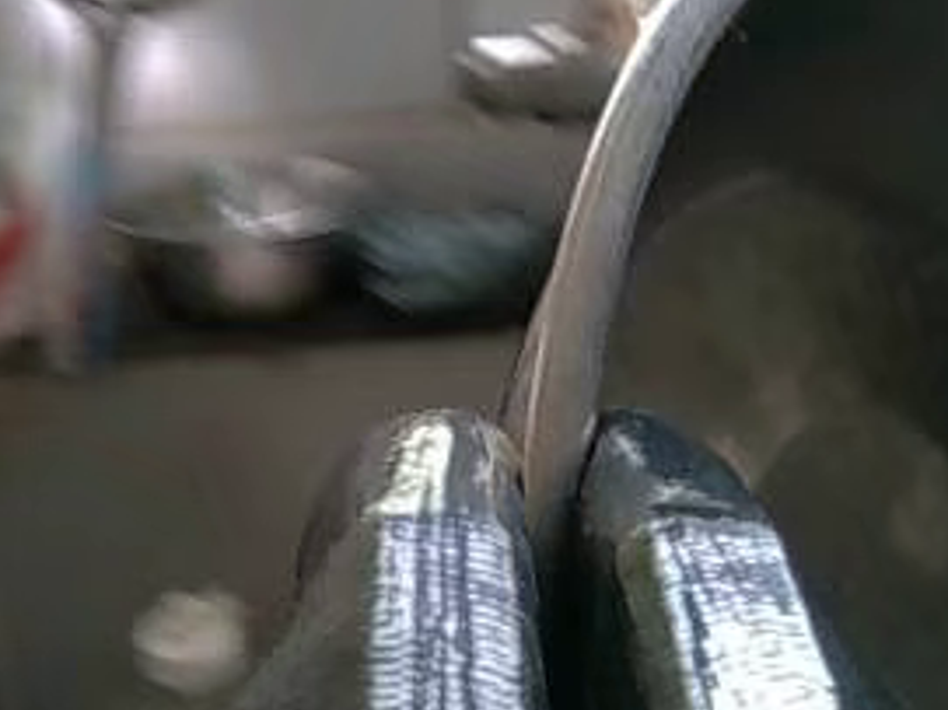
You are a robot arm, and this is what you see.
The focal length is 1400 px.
What's the camera's distance to the smaller steel bowl seen at x=239, y=239? Round it. 44 cm
What's the minimum gripper opening that fits around the smaller steel bowl seen at x=239, y=239? Round it. 7 cm
